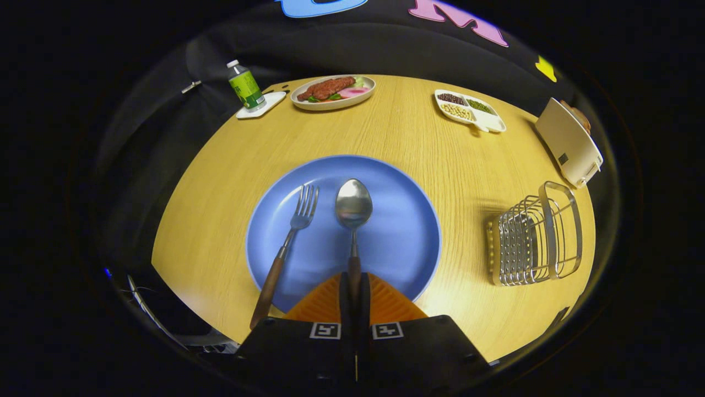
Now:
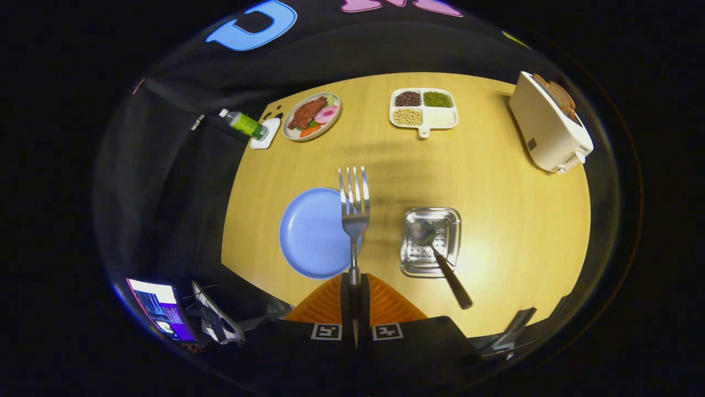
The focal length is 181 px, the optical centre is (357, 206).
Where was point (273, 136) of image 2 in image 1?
[271, 107]
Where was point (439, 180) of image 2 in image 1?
[504, 178]
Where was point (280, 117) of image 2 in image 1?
[286, 91]
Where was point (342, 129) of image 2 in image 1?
[375, 107]
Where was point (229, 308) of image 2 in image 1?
[170, 318]
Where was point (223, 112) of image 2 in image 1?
[233, 63]
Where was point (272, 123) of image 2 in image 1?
[273, 97]
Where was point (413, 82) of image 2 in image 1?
[450, 90]
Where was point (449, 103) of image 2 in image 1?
[492, 112]
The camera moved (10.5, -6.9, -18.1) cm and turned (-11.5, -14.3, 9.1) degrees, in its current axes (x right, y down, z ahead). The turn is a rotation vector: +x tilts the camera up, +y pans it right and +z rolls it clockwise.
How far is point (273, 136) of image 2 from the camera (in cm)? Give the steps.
In image 1: (271, 107)
Lens distortion: too large to triangulate
Estimated depth ≈ 53.4 cm
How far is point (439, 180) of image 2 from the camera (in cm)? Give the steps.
In image 1: (504, 178)
Lens distortion: too large to triangulate
Estimated depth ≈ 31.1 cm
